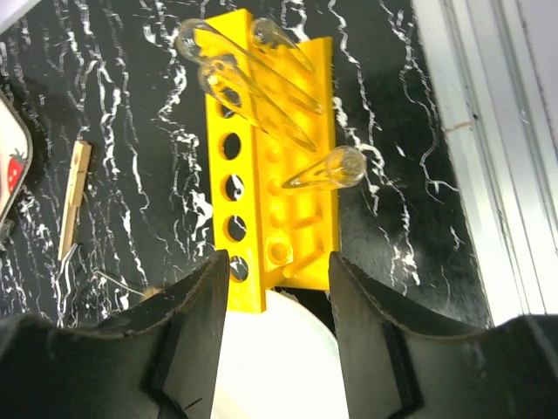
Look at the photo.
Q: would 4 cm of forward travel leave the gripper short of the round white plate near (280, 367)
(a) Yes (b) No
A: (b) No
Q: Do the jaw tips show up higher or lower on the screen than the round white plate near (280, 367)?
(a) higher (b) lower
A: (a) higher
